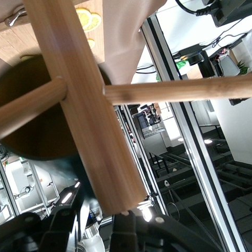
Operator: Does the gap between the lens and the cup at pixel (44,136) exceed 70 millimetres? Return a boolean.
Robot: True
Operator: Does the gap between the lens and the post at pixel (85,105) exceed 200 millimetres? Return a boolean.
Robot: False
Operator: Does the gap between the lens and the spot at pixel (131,177) exceed 200 millimetres? Return a boolean.
Robot: False
Operator: Does the gap between the lens and the spot at pixel (121,132) exceed 65 millimetres? Return a boolean.
Robot: True
Operator: Does the gap between the lens and the spot at pixel (135,167) exceed 200 millimetres? Return a boolean.
Robot: False
Operator: Does the gap between the lens and the spot at pixel (222,40) exceed 840 millimetres? Return a boolean.
Robot: True
Operator: Please report the distance between the lens and the spot at pixel (111,201). Roughly is fine. Spell it out.
Robot: Ninety-one millimetres
Operator: Any idea how far the post at pixel (85,105) is from the cup at pixel (44,136)? Roughly is fine. Spell it out.
Robot: Forty-eight millimetres
